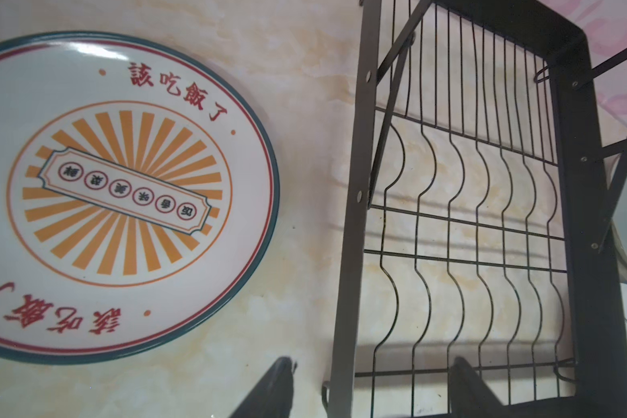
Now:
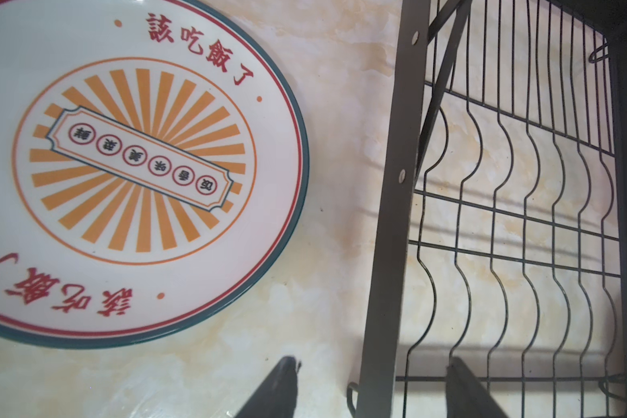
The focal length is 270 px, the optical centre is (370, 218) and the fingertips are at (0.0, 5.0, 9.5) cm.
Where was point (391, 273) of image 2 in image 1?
[351, 280]
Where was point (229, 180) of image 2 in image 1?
[207, 205]
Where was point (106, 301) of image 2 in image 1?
[97, 321]
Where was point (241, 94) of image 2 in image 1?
[216, 129]
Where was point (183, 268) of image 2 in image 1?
[167, 287]
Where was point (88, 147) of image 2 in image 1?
[77, 183]
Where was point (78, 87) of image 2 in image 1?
[66, 130]
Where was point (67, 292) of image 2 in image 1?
[61, 314]
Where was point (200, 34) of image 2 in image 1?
[177, 78]
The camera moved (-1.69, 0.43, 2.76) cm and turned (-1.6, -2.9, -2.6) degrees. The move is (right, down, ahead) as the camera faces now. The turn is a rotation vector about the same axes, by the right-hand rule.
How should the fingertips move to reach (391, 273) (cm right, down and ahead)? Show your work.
Match in image 1: (351, 280)
Lens distortion: small
Without the rotation = (351, 280) rotated by (1.6, 2.9, 2.6) degrees = (362, 271)
Shift in x = 362 - 391 = -29 px
Pixels from centre = 362 - 370 = -8 px
Depth = (focal length * move right - pixels from centre * move ahead) / shift = (270 * (-1.69) - (-8) * 2.76) / (-29) = (-456.3 - (-22.08)) / (-29) = -434.22 / (-29) = 15.0 cm
Right of the camera ~ 1.1 cm
Down from the camera ~ 2.9 cm
Offset = (right, down, depth) - fingertips = (1.1, 2.9, 15.0) - (0.0, 5.0, 9.5) = (1.1, -2.1, 5.5) cm
Between the fingers? no
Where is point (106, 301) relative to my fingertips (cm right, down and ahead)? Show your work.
Match in image 1: (97, 321)
Lens distortion: small
Without the rotation = (97, 321) rotated by (1.6, 2.9, 2.6) degrees = (122, 296)
Shift in x = 122 - 106 = 16 px
Pixels from centre = 122 - 370 = -248 px
Depth = (focal length * move right - pixels from centre * move ahead) / shift = (270 * (-1.69) - (-248) * 2.76) / 16 = (-456.3 - (-684.48)) / 16 = 228.18 / 16 = 14.3 cm
Right of the camera ~ -14.0 cm
Down from the camera ~ 4.1 cm
Offset = (right, down, depth) - fingertips = (-14.0, 4.1, 14.3) - (0.0, 5.0, 9.5) = (-14.0, -0.9, 4.8) cm
Between the fingers? no
